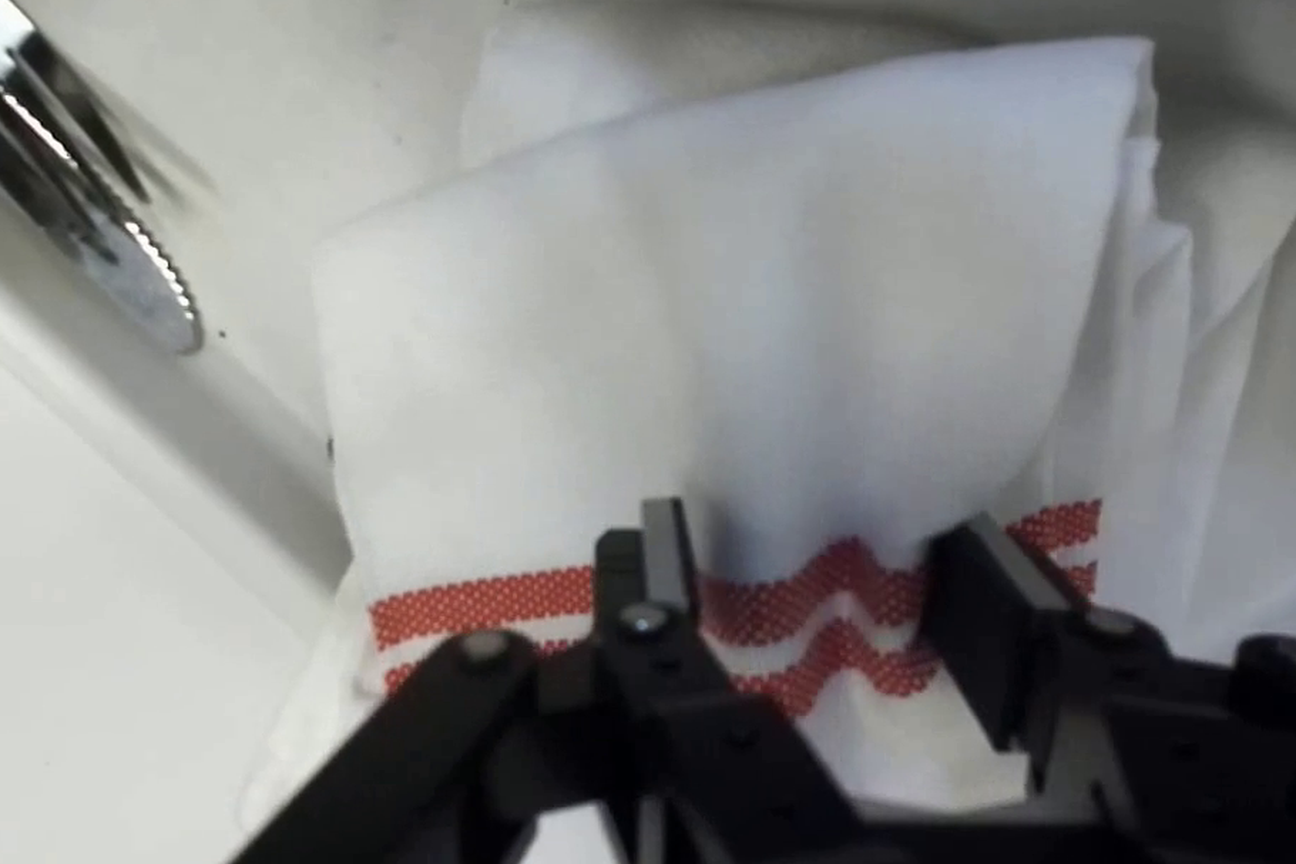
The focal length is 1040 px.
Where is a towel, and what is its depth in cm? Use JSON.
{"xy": [792, 288], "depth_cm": 15.6}
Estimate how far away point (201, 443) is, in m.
0.218
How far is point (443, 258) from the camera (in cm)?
16.7
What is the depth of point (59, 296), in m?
0.212
